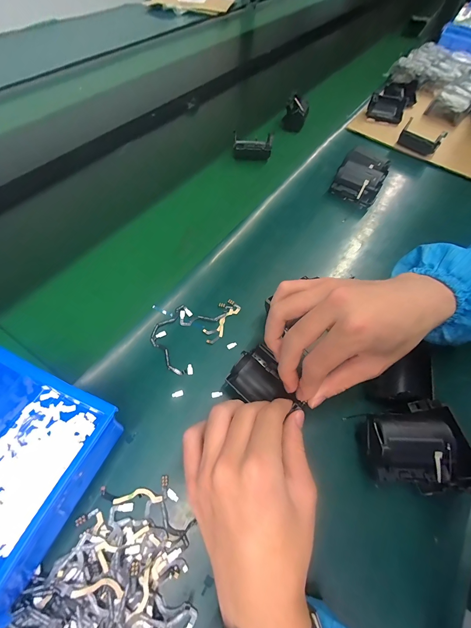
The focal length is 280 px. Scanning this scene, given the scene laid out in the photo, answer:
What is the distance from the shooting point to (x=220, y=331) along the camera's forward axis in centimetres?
30.9

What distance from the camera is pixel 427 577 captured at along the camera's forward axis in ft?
0.712

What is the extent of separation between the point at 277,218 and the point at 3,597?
1.485ft

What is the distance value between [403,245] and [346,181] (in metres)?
0.133

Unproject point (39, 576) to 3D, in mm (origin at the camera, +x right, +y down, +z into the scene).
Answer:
(-140, 187, 196)

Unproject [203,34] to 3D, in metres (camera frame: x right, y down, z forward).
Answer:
(-0.119, -1.033, 1.018)

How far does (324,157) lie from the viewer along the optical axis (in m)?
0.487

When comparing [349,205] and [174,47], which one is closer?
[349,205]

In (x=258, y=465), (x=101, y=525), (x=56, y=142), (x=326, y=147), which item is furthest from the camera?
(x=56, y=142)

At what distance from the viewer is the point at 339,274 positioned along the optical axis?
14.31 inches

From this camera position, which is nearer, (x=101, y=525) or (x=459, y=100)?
(x=101, y=525)

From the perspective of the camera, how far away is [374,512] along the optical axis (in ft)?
0.770

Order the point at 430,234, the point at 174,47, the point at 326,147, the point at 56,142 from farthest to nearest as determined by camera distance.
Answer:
the point at 174,47 → the point at 56,142 → the point at 326,147 → the point at 430,234

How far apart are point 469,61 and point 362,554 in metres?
1.050

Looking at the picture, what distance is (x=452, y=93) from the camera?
578 millimetres

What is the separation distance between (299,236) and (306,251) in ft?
0.098

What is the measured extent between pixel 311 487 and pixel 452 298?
187mm

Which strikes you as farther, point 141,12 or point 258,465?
point 141,12

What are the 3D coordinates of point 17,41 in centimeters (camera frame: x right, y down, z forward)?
(-63.7, -79.5, 80.5)

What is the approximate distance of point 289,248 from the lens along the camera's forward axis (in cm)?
37.3

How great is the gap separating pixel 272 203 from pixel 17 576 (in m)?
0.464

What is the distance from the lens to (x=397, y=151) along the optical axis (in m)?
0.523

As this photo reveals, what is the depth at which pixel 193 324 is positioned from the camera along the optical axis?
0.309 metres
